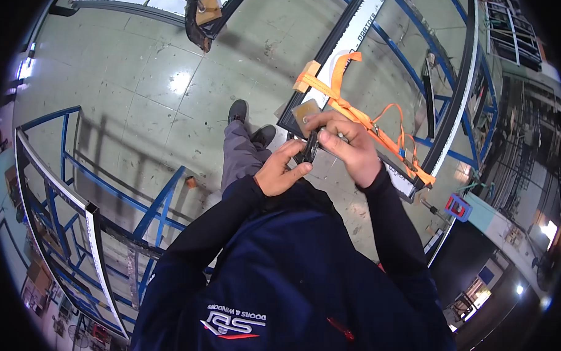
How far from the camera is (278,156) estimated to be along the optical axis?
0.366 metres

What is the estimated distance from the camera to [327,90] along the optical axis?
0.406 metres

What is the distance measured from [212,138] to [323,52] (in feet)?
3.287

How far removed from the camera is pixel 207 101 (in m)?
1.106

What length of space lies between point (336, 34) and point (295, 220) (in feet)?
1.478

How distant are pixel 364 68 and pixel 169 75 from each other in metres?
1.423

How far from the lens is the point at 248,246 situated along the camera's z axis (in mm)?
272

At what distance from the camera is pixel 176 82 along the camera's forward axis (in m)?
1.007

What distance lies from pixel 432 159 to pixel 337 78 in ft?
1.811

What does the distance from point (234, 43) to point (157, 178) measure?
1.127 metres

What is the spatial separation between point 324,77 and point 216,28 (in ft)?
0.967

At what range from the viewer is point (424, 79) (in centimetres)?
107.8

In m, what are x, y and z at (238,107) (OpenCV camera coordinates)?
(-0.265, -0.419, 1.107)

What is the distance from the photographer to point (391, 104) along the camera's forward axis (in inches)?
53.61

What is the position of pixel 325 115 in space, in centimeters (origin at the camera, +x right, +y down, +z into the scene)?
(6.8, -9.2, 27.5)

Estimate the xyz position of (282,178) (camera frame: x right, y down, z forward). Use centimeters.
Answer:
(0.4, 0.5, 36.1)

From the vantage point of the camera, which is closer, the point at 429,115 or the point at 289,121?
the point at 289,121

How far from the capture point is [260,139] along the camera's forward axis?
1.212 meters

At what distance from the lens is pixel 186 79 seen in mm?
1016
